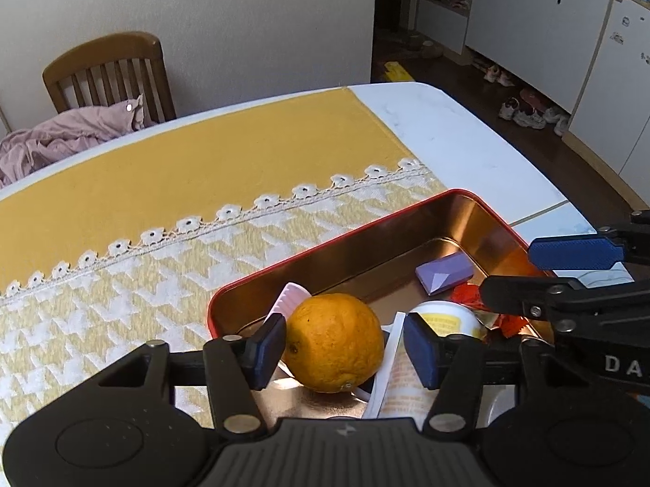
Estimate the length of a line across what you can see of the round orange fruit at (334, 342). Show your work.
Real size ~ 5.1 cm
Opposite edges: (327, 393), (341, 293)
Size in the image = sqrt((341 - 327)**2 + (393 - 293)**2) = 101 px
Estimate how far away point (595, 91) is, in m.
1.373
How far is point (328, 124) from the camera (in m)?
0.378
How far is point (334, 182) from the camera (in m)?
0.315
